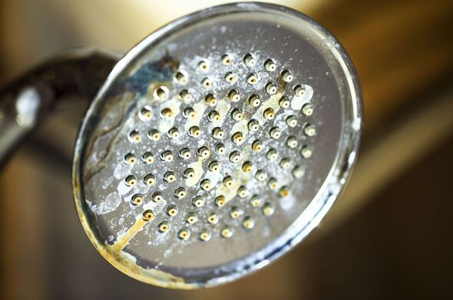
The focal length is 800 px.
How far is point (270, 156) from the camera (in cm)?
25.7
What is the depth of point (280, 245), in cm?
26.0
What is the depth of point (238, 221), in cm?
26.2
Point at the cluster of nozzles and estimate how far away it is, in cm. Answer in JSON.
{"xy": [220, 148], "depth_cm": 24.8}
